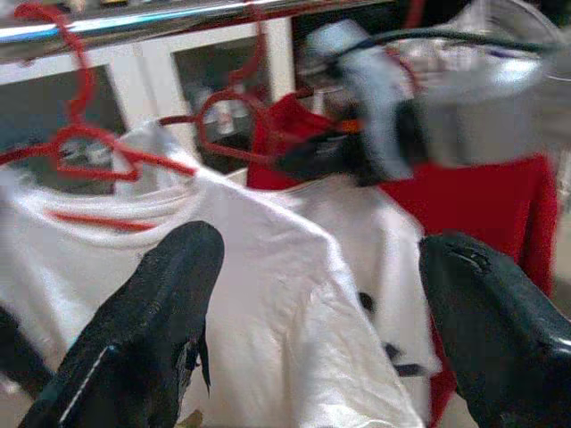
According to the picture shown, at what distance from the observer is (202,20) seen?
265 millimetres

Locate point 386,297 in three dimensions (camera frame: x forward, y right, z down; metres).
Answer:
(0.353, 0.095, 0.082)

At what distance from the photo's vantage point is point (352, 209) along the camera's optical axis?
341 millimetres

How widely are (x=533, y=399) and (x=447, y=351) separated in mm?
26

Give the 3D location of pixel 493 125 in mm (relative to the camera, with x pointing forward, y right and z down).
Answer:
(219, 124, -54)

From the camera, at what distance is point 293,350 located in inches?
12.03

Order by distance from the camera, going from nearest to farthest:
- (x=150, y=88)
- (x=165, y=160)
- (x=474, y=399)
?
(x=474, y=399), (x=165, y=160), (x=150, y=88)

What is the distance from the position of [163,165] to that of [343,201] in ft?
0.530

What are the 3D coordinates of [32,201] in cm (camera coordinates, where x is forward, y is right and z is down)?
(30.1, -21.4, -1.0)

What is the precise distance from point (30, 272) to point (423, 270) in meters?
0.353

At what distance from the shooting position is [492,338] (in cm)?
7.0

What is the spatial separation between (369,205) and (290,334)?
0.134 m

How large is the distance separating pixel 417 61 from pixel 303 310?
1.244 ft

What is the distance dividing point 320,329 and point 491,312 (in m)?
0.226

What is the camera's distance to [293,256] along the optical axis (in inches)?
10.79

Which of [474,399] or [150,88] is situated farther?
[150,88]

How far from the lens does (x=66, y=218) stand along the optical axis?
1.003 ft

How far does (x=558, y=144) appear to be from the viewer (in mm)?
212

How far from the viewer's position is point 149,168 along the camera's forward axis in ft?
0.947

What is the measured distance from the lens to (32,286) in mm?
328

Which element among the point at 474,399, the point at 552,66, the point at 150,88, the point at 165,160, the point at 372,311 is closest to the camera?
the point at 474,399

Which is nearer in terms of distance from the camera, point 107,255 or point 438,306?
point 438,306

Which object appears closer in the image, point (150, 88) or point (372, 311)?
point (372, 311)
